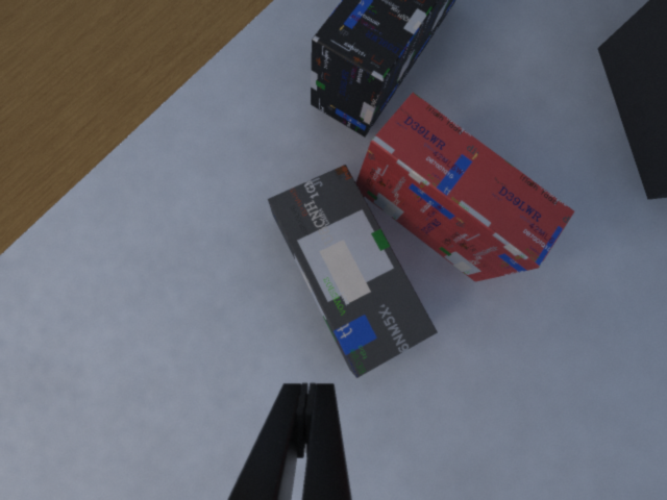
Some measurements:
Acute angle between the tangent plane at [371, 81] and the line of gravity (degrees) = 1
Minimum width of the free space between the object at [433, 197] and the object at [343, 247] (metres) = 0.008
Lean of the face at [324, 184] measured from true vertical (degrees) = 90
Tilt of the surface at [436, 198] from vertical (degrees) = 0
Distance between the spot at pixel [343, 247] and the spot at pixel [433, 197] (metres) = 0.061
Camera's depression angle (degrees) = 78
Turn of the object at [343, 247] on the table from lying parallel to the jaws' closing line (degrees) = 63
